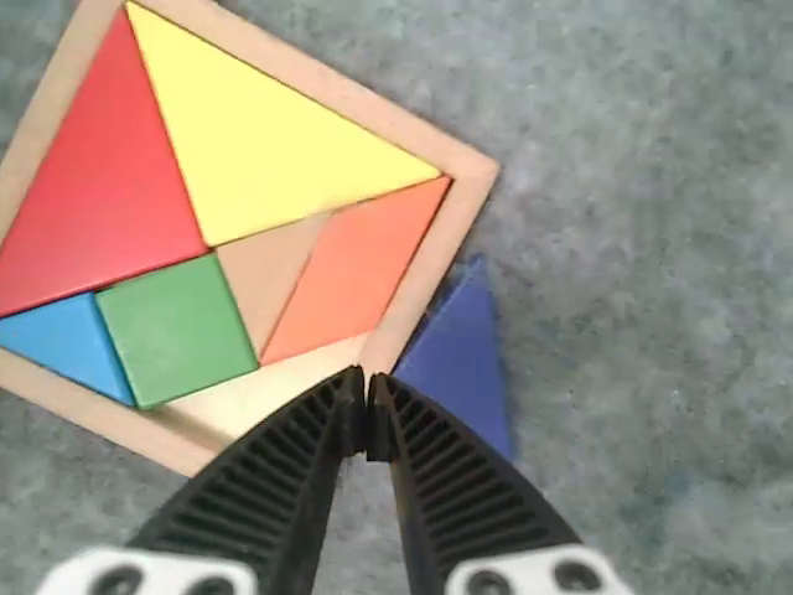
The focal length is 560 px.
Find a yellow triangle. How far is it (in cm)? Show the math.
Position in the image: (265, 141)
Opposite edges: (202, 234), (284, 86)
Apparent size = √((284 − 202)² + (234 − 86)²) = 169 px
Actual size ≈ 4.7 cm
Distance from the camera = focal length × actual size / apparent size = 560 × 4.7 / 169 = 15.6 cm
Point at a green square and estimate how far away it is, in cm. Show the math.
Position in the image: (177, 330)
Opposite edges: (117, 352), (236, 307)
Apparent size = √((236 − 117)² + (352 − 307)²) = 127 px
Actual size ≈ 3.5 cm
Distance from the camera = focal length × actual size / apparent size = 560 × 3.5 / 127 = 15.4 cm
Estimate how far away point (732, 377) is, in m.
0.17
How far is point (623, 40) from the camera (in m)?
0.17
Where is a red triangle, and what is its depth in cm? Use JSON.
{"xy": [107, 200], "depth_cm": 15.4}
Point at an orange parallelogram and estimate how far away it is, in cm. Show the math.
Position in the image: (359, 267)
Opposite edges: (312, 249), (394, 291)
Apparent size = √((394 − 312)² + (291 − 249)²) = 92 px
Actual size ≈ 2.6 cm
Distance from the camera = focal length × actual size / apparent size = 560 × 2.6 / 92 = 15.8 cm
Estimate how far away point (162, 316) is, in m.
0.16
